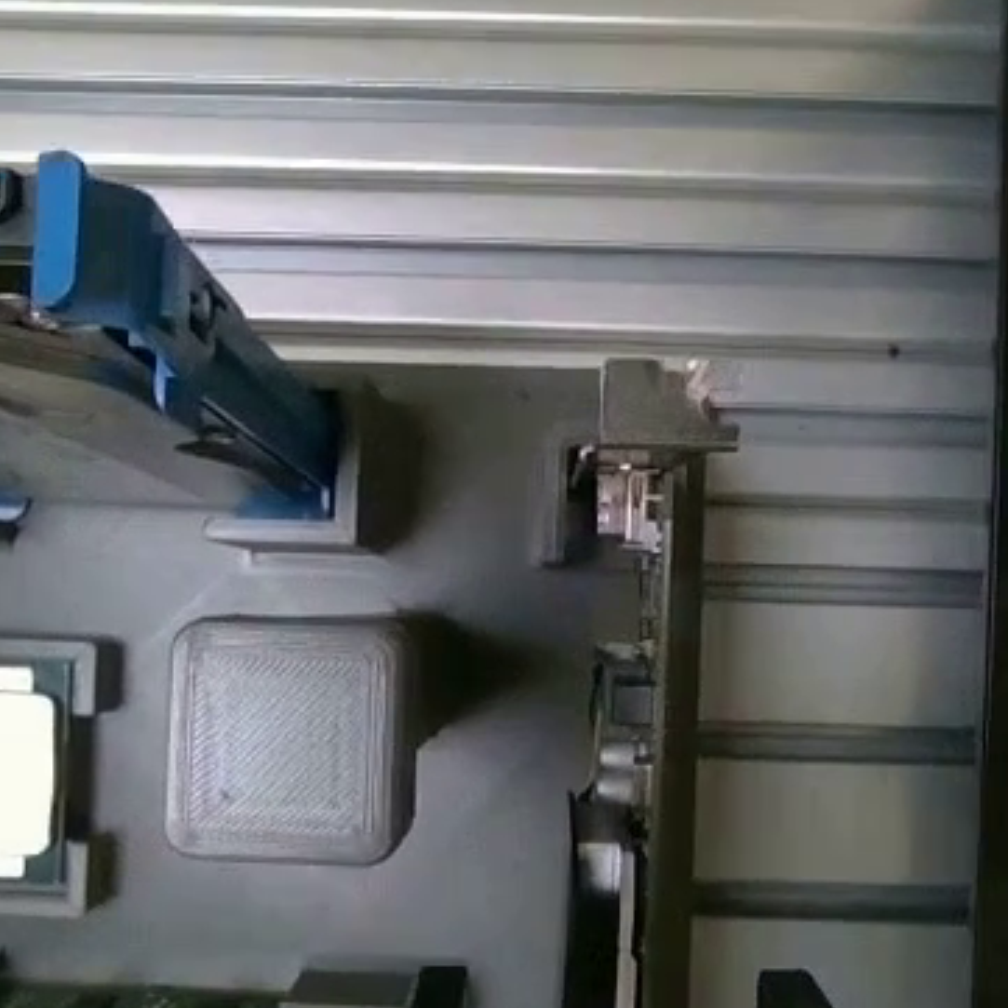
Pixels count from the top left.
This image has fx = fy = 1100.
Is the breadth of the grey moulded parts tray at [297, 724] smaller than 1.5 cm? No
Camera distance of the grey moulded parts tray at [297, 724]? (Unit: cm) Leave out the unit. 12.9
